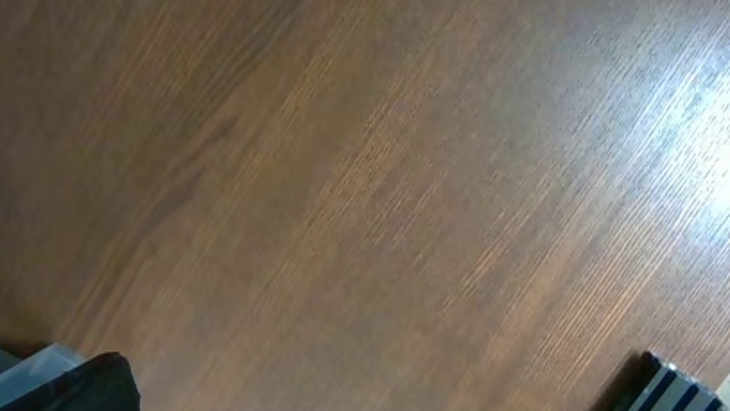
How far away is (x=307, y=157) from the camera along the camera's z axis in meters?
0.377

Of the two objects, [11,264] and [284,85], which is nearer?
[284,85]

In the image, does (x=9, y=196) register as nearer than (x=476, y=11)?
No

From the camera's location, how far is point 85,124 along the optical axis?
37.8 cm

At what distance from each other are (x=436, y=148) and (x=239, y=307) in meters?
0.170

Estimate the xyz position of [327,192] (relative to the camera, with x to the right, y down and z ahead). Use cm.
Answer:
(-2.3, -0.9, 38.2)

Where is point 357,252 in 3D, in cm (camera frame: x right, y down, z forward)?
(-0.4, 3.0, 39.0)

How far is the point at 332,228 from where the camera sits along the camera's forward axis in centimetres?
38.7

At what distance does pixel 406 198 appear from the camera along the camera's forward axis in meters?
0.380

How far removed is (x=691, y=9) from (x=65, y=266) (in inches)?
17.22

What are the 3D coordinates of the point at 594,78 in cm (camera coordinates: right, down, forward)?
(14.7, -8.2, 35.7)

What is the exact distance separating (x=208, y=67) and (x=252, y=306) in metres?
0.158

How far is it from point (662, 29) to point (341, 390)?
0.321 meters

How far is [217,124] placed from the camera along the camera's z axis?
0.374 metres

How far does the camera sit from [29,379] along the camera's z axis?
38.7 cm

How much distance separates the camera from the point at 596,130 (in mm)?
365

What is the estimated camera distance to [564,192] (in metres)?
0.376

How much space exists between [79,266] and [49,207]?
43 millimetres

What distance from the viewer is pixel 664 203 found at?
374mm

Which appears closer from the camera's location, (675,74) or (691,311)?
(675,74)

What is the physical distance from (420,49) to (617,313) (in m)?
0.225
